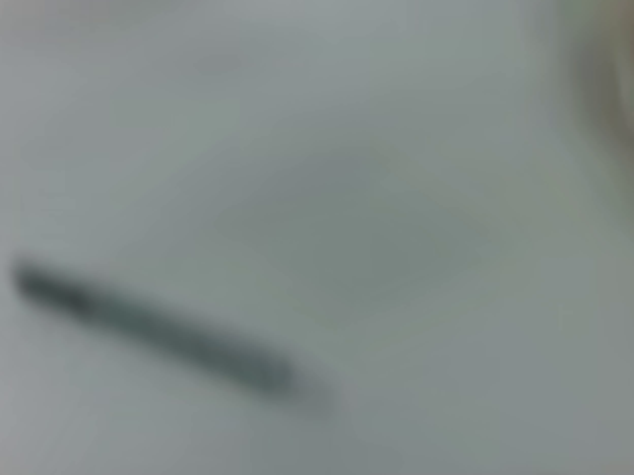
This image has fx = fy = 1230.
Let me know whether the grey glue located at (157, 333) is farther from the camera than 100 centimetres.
no
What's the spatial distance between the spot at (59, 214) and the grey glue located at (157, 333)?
roughly 7.9 centimetres
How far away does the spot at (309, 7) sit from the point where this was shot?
roughly 57.4 centimetres
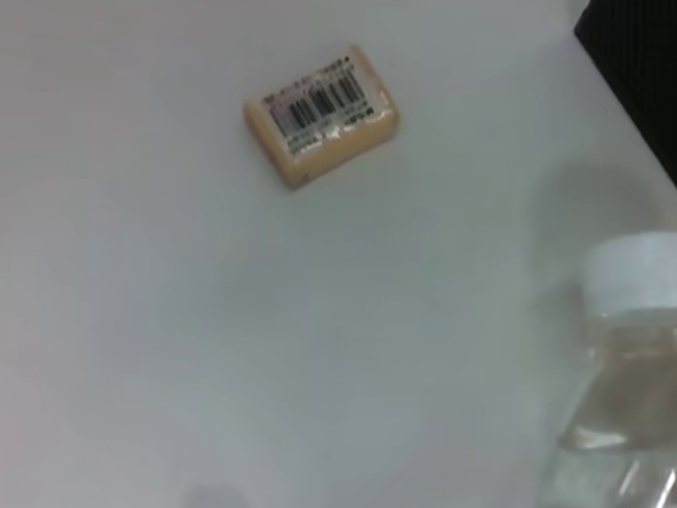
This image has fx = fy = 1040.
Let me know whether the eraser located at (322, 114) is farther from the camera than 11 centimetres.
yes
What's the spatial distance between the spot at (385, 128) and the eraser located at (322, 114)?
roughly 1.6 centimetres
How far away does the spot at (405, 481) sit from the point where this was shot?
roughly 24.2 centimetres
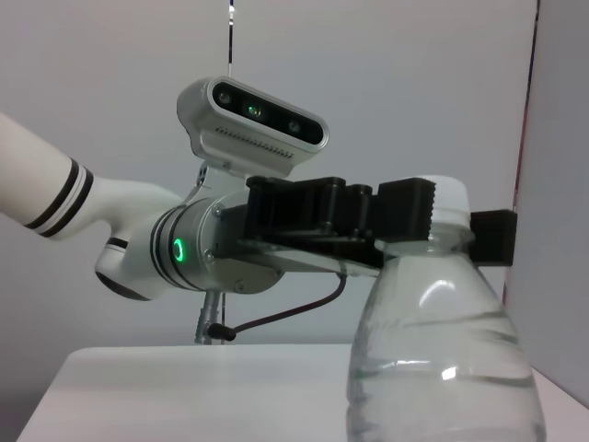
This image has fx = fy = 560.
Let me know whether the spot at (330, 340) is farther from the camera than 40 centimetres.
yes
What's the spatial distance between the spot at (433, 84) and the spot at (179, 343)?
roughly 48.7 centimetres
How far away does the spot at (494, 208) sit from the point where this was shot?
roughly 78.9 centimetres
